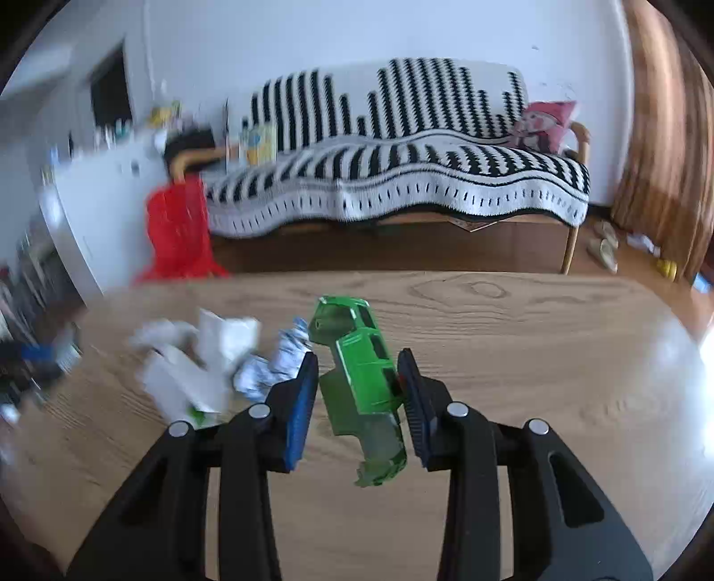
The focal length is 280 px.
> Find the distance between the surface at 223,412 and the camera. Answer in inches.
8.3
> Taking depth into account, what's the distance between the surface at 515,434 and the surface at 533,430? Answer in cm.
0.9
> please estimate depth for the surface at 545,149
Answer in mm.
732
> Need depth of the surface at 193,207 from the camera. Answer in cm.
81.4
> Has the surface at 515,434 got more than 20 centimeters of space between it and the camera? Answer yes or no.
no
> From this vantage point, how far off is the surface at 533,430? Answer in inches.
2.3
